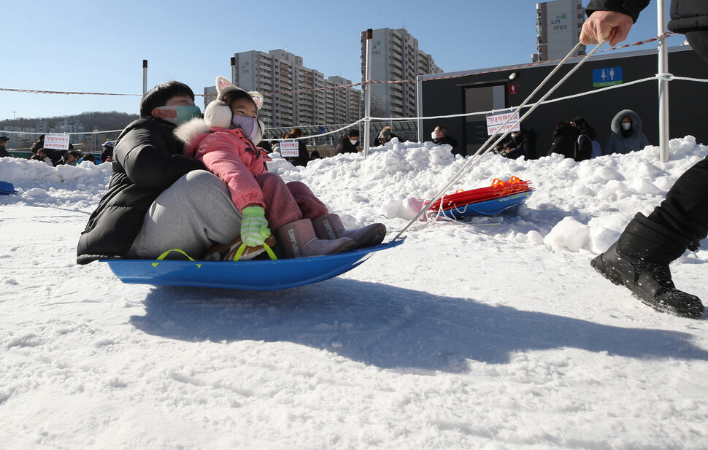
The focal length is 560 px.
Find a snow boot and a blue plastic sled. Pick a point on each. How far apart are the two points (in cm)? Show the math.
Snow boot: pixel (649, 266), depth ≈ 165.9 cm
Blue plastic sled: pixel (241, 270), depth ≈ 158.9 cm
Gap across the image ≈ 118.4 cm
Depth gap = 165.9 - 158.9 = 7.0 cm
Distance = √(gap across the image² + depth gap²) = √(118.4² + 7.0²) = 118.6 cm
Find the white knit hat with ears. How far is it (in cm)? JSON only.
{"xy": [230, 87], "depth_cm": 198.3}
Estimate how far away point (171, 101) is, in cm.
202.4
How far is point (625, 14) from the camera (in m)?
1.606
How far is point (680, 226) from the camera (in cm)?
161.9
